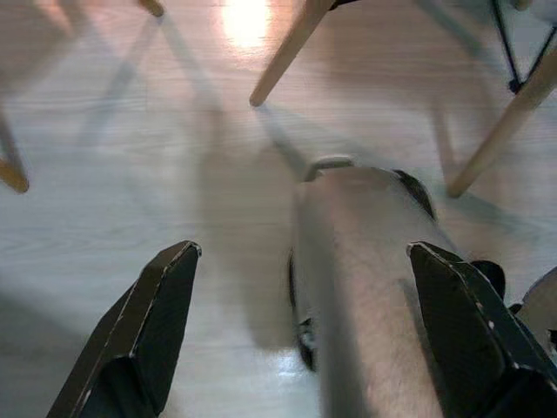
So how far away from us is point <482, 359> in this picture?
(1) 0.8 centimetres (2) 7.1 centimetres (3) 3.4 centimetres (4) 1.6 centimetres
2
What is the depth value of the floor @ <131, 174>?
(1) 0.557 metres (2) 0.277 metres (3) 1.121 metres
1
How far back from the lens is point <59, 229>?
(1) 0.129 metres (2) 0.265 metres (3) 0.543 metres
3
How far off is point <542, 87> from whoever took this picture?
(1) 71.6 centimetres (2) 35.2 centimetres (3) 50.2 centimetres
2
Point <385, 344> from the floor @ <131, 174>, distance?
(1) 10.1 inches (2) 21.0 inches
2
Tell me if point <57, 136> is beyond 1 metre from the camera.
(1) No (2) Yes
1
